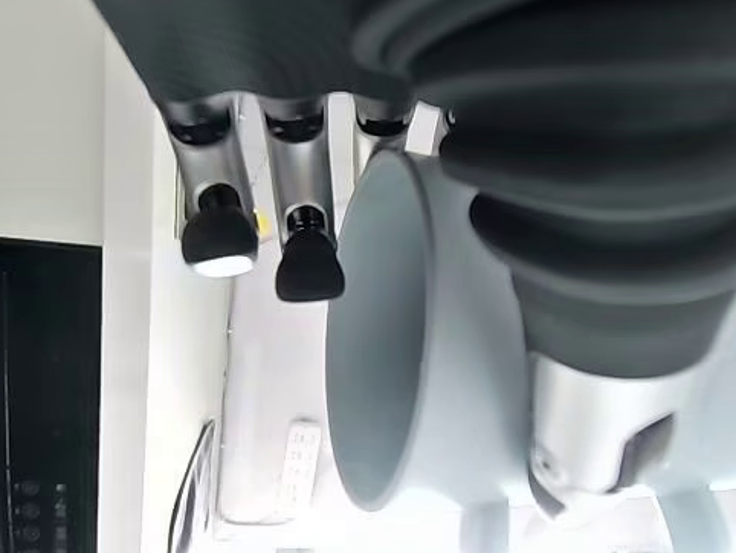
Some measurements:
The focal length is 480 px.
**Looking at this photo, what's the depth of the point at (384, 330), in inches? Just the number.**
6.7

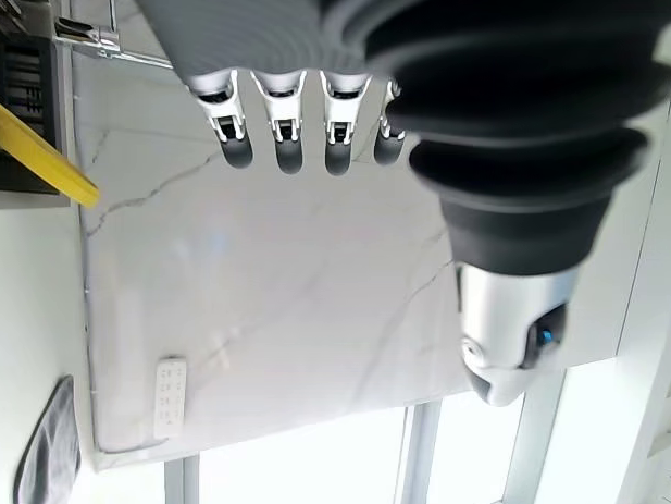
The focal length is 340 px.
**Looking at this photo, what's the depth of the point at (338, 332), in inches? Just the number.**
39.7

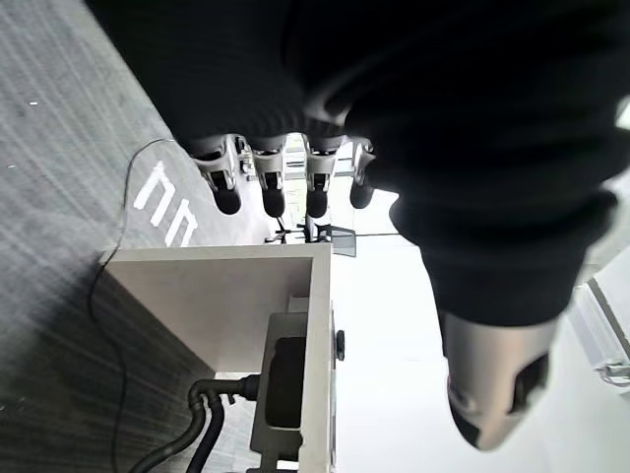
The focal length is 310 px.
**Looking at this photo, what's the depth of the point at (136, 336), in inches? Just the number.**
45.3

